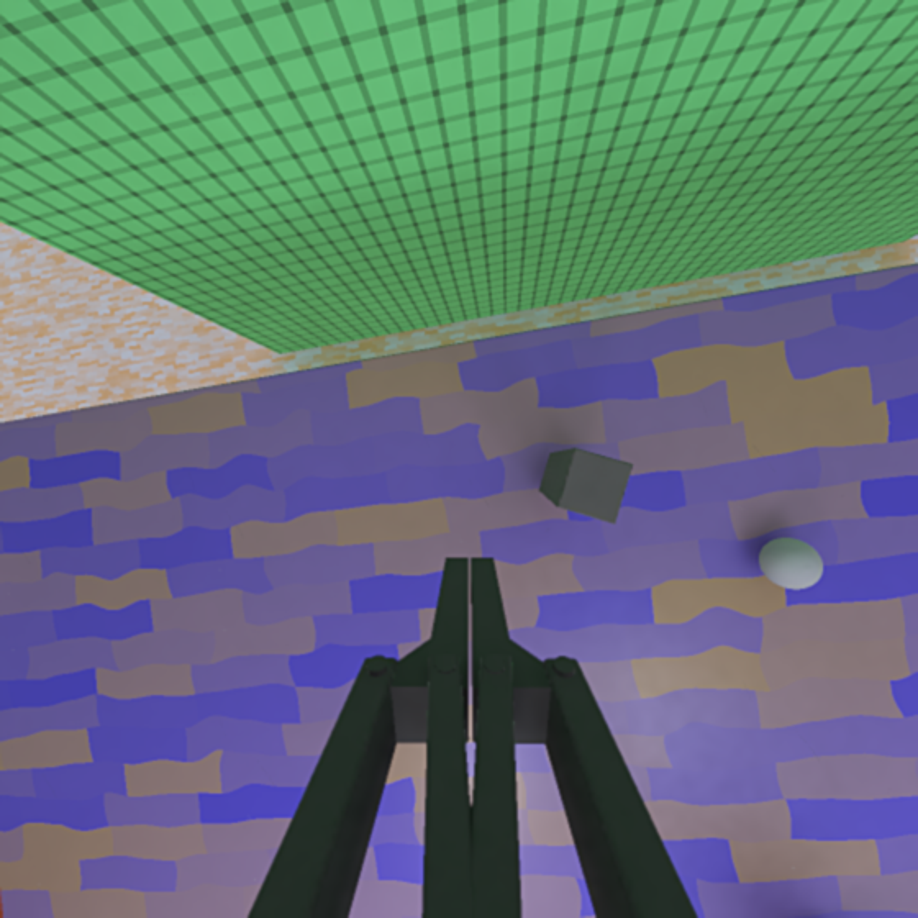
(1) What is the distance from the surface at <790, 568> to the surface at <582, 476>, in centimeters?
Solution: 21.2 centimetres.
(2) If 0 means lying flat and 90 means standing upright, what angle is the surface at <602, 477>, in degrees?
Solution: 0 deg.
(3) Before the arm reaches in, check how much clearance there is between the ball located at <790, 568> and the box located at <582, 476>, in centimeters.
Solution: 15.1 centimetres.
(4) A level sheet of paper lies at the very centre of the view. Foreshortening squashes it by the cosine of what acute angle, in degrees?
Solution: 7 deg.
